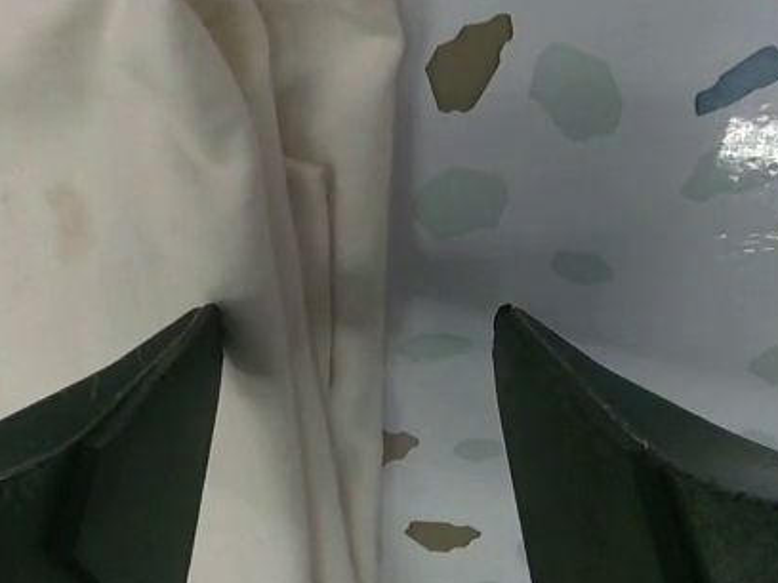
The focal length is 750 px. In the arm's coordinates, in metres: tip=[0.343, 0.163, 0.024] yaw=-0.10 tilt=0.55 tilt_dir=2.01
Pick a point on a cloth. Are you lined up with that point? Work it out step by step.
Cloth: at (65, 101)
Going straight down, the gripper lands at: (367, 308)
Offset right in the picture ≈ -0.056 m
Offset up in the picture ≈ 0.043 m
Picture right, in the arm's axes = (cos(yaw), sin(yaw)) = (cos(-0.10), sin(-0.10)) = (0.995, -0.100)
Picture up, in the arm's axes = (-sin(yaw), cos(yaw)) = (0.100, 0.995)
Move = offset right × picture right + offset up × picture up = -0.056 × (0.995, -0.100) + 0.043 × (0.100, 0.995) = (-0.051, 0.048) m
New position = tip + move = (0.343, 0.163) + (-0.051, 0.048) = (0.292, 0.211) m
Length of the move = √((-0.051)² + 0.048²) = 0.070 m
Lined up (within 0.02 m)? 0.070 ≥ 0.02, so no
